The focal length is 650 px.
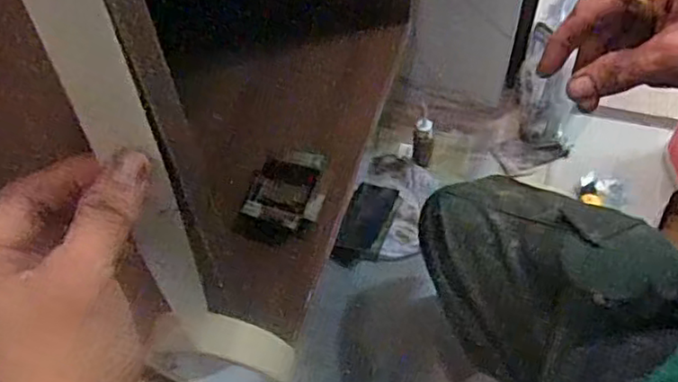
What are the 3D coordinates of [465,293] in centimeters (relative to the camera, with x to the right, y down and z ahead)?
(13.7, 11.1, 68.9)

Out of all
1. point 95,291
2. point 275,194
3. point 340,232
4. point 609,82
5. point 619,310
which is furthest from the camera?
point 340,232

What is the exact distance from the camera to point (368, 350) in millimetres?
852

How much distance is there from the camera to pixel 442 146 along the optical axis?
106.5 cm

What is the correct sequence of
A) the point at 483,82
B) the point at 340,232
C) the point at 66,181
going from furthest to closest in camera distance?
the point at 483,82 → the point at 340,232 → the point at 66,181

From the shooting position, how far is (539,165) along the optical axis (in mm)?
1044

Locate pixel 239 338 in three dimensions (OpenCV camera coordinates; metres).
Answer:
(-0.061, 0.090, 0.394)

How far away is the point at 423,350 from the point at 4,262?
2.191ft

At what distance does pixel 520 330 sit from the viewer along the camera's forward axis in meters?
0.61

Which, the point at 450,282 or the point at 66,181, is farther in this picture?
the point at 450,282

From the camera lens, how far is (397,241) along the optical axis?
953 millimetres

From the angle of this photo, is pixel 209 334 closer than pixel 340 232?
Yes

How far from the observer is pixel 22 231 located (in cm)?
26.5

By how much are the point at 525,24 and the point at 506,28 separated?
1.31 inches

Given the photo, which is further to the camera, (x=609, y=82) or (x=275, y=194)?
(x=275, y=194)

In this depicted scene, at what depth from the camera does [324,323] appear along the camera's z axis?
2.857ft

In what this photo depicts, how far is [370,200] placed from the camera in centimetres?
98.1

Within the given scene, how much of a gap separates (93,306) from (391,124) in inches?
34.81

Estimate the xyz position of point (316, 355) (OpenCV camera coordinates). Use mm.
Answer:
(-30, 216, 840)

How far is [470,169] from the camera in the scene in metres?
1.06

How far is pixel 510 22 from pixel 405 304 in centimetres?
45.9

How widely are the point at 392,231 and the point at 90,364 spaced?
741 mm

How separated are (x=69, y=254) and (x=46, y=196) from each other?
4.0 cm
